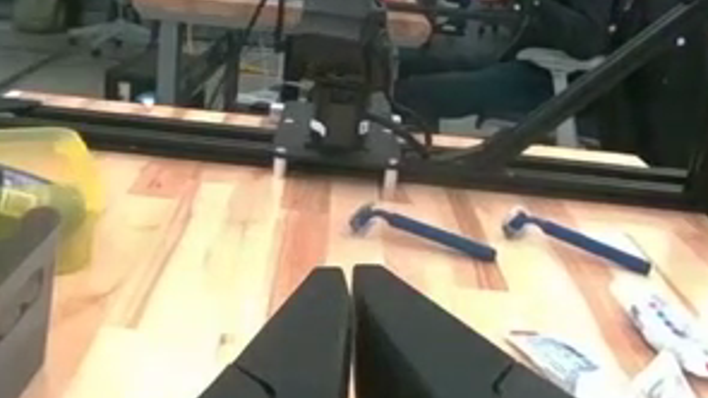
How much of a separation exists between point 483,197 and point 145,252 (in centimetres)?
33.8

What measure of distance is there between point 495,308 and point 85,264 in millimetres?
284

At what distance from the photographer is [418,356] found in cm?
7.9

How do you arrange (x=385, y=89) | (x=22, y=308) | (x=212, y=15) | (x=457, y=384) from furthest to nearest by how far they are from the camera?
(x=212, y=15), (x=385, y=89), (x=22, y=308), (x=457, y=384)

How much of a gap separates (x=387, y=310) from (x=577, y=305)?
1.648 feet

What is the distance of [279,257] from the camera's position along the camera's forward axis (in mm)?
578

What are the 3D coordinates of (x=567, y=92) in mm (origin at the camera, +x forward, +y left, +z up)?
(771, -205, 105)

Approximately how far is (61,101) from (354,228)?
0.40m

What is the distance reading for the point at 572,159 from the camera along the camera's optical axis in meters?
0.83

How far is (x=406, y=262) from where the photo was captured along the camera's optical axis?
0.60 meters

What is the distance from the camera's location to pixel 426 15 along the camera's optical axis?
2111mm

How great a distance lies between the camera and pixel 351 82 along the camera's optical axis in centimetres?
74.0

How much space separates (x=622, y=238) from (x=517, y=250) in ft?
0.37

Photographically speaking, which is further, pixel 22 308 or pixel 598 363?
pixel 598 363

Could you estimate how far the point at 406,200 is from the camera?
0.72m

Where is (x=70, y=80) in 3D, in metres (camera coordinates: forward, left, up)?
(3.773, 1.426, 0.597)

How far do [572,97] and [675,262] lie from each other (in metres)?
0.19

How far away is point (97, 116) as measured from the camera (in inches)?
31.68

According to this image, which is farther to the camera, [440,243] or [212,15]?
[212,15]

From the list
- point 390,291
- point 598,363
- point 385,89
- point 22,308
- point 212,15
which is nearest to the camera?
point 390,291

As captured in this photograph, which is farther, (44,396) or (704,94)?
(704,94)

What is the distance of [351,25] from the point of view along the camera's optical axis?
700 millimetres

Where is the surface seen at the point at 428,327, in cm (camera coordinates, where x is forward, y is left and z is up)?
(8.6, -0.8, -1.4)
